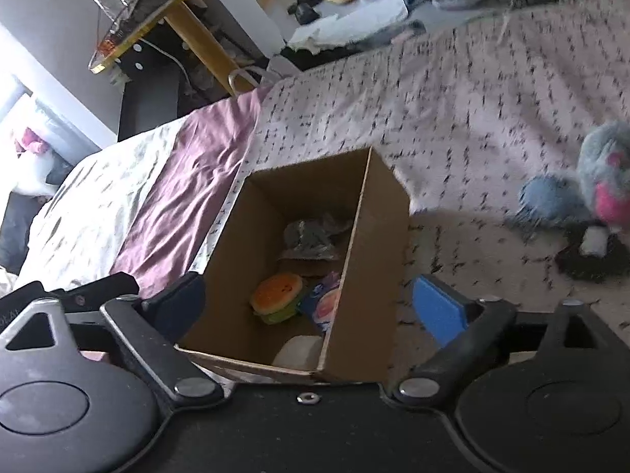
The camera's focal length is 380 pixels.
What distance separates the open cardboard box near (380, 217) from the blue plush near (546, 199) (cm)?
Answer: About 14.7 cm apart.
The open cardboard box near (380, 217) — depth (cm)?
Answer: Its depth is about 29.5 cm.
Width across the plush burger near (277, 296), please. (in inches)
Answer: Something like 2.2 in.
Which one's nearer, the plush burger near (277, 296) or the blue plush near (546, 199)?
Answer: It's the blue plush.
